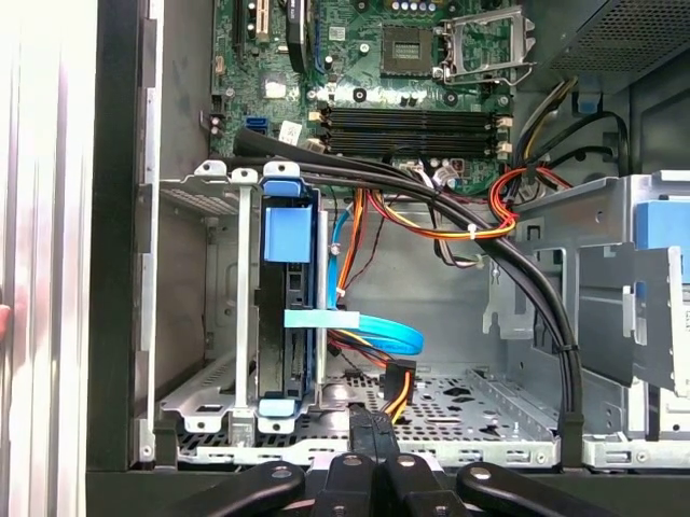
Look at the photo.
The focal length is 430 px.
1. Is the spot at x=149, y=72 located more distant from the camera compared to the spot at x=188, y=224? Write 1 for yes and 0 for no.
0
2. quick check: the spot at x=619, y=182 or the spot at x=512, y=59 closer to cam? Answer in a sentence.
Out of the spot at x=619, y=182 and the spot at x=512, y=59, closest to the camera is the spot at x=619, y=182.
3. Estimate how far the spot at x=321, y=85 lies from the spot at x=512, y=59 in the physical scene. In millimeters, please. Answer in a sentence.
Taking depth into account, the spot at x=512, y=59 and the spot at x=321, y=85 are 152 millimetres apart.
